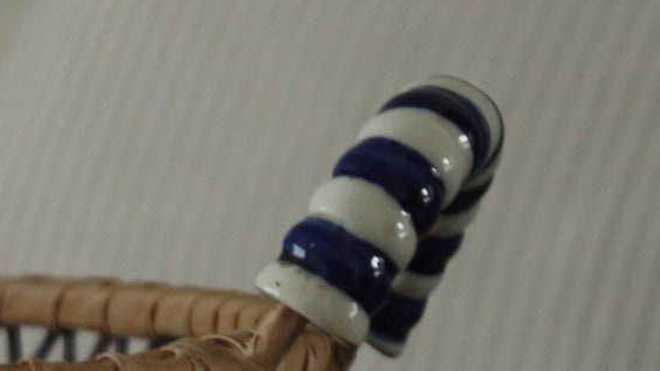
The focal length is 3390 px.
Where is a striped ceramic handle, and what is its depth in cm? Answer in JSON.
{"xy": [390, 216], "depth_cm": 65.4}
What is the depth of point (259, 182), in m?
0.937
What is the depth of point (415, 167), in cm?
65.6
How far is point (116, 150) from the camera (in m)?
0.958
